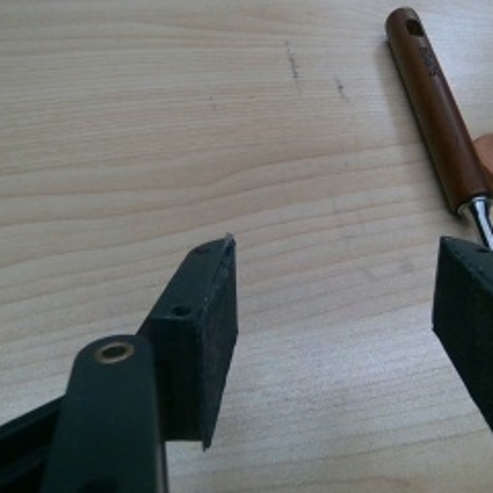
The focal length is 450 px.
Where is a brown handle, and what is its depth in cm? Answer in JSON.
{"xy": [436, 109], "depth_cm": 20.1}
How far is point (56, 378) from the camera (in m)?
0.14
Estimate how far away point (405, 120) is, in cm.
21.6
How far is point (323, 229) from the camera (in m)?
0.18
